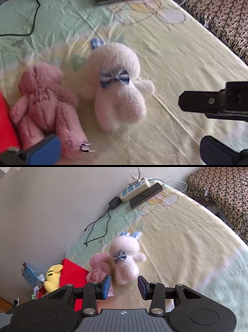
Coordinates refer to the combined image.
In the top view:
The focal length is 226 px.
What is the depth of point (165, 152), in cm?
28.9
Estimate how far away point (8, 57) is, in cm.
39.2
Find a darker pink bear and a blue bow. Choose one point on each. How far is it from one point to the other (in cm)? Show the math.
Darker pink bear: pixel (46, 105), depth ≈ 27.9 cm
Blue bow: pixel (108, 78), depth ≈ 30.1 cm
Offset across the image ≈ 8.7 cm
Depth offset = 30.1 − 27.9 = 2.2 cm
Straight-line distance = √(offset across the image² + depth offset²) = √(8.7² + 2.2²) = 9.0 cm
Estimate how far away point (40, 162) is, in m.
0.10
